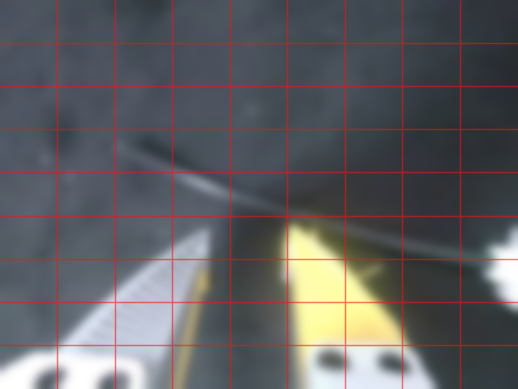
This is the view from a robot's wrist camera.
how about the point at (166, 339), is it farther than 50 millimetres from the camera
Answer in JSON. {"result": true}
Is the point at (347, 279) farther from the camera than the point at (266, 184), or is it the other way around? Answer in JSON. {"result": "point at (266, 184)"}
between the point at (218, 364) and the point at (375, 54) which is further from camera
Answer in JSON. {"result": "point at (218, 364)"}
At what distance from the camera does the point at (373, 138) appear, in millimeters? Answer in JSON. {"result_mm": 125}
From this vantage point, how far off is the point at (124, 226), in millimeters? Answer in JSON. {"result_mm": 139}
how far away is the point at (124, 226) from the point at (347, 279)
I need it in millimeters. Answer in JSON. {"result_mm": 86}
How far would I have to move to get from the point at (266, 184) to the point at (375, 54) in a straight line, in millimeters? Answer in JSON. {"result_mm": 56}
